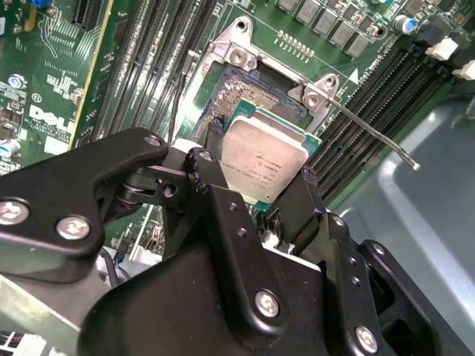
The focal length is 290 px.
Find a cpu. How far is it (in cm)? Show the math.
Position in the image: (263, 151)
Edges: (223, 135), (295, 175)
Apparent span = √((295 − 223)² + (175 − 135)²) = 82 px
Physical span ≈ 4.2 cm
Depth = focal length × physical span ÷ apparent span = 290 × 4.2 ÷ 82 = 14.9 cm
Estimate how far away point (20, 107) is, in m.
0.166
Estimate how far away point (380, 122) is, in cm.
17.0
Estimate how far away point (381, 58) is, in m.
0.153
